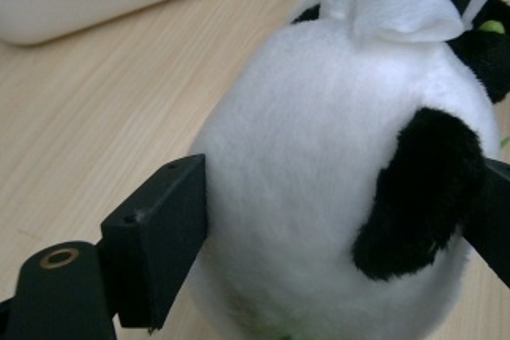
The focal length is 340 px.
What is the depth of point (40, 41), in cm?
29.3
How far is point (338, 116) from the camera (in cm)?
10.1
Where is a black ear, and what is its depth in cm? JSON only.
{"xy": [431, 179], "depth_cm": 9.7}
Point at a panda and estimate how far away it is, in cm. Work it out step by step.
Position in the image: (348, 139)
Edge pixels: (202, 129), (481, 190)
Size in pixels = sqrt((481 - 202)^2 + (190 - 129)^2) = 286 px
Actual size ≈ 7.7 cm
Depth = focal length * actual size / size in pixels = 340 * 7.7 / 286 = 9.2 cm
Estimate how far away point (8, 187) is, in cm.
24.5
